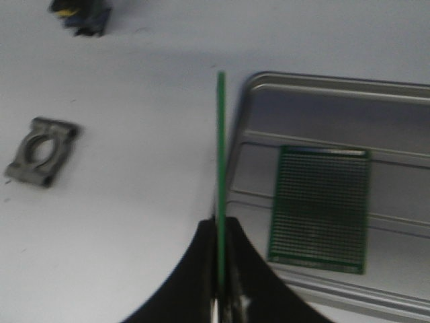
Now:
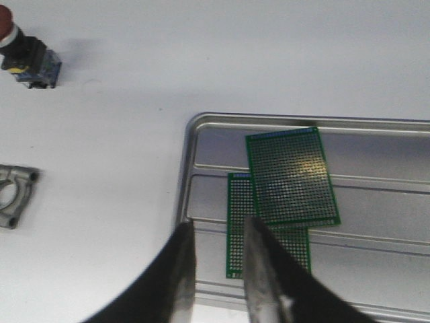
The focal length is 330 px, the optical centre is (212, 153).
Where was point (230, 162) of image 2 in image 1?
[284, 131]
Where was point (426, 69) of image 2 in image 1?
out of view
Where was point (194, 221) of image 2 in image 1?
[239, 193]
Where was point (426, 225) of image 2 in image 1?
out of view
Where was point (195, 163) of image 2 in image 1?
[246, 130]
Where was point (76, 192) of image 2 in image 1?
[115, 152]
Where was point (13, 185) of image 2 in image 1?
[51, 141]
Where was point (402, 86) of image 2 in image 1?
out of view
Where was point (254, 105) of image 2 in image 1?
[315, 68]
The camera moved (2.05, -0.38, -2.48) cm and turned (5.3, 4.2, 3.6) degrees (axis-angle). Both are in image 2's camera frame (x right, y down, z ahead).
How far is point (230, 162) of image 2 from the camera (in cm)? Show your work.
In image 1: (284, 131)
Lens distortion: small
Without the rotation = (284, 131) rotated by (-5.3, -4.2, -3.6) degrees = (258, 158)
Disparity in x = 258 - 230 = 28 px
Pixels from centre = 258 - 212 = 46 px
Depth = (focal length * move right - pixels from centre * move ahead) / disparity = (330 * 2.05 - 46 * (-2.48)) / 28 = (676.5 - (-114.08)) / 28 = 790.58 / 28 = 28.2 cm
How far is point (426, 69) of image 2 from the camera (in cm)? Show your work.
In image 1: out of view, so can't triangulate
Depth ~ 28.8 cm
